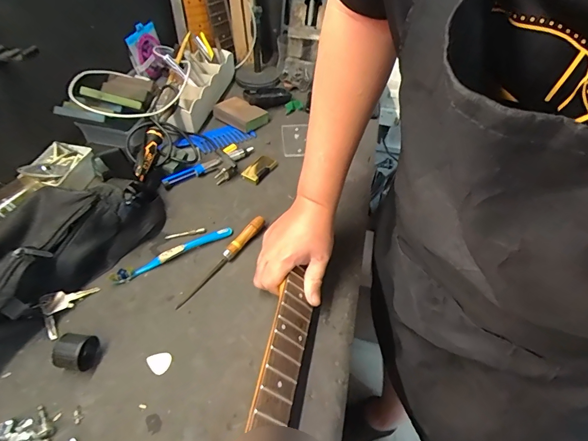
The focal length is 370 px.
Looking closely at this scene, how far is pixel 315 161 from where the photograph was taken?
1.614 ft

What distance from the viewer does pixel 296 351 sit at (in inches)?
17.54

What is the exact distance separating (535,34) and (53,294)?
583 millimetres

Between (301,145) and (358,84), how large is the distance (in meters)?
0.322

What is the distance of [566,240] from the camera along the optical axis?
0.177 metres

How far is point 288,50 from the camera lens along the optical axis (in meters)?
0.895

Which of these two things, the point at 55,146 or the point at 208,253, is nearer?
the point at 208,253

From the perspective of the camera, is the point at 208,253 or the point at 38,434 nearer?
the point at 38,434

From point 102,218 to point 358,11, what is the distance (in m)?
0.421

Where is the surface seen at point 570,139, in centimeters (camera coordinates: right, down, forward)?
(10.8, -3.2, 14.4)

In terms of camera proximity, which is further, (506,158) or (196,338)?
(196,338)

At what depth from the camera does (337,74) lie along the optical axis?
442mm

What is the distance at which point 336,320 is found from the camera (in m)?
0.507

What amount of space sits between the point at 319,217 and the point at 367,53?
20.7cm

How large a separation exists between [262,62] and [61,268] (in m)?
0.662

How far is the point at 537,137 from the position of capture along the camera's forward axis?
0.491 ft

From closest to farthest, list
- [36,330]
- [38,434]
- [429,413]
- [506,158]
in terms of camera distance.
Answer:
[506,158] < [38,434] < [36,330] < [429,413]

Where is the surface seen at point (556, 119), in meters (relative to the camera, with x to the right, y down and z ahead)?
(0.100, -0.038, 0.140)

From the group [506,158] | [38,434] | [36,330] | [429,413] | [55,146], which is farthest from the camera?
[55,146]

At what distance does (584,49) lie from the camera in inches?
6.85

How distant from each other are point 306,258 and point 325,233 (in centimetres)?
4.2

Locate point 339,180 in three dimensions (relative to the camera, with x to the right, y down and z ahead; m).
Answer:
(0.061, -0.053, 0.491)

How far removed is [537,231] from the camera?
0.186 meters
